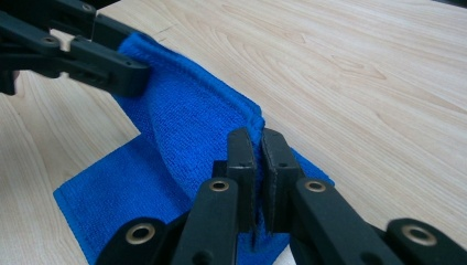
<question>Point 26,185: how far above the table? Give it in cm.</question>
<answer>0.0cm</answer>
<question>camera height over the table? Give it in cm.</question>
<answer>17.2cm</answer>
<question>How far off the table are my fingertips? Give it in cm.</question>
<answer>7.8cm</answer>
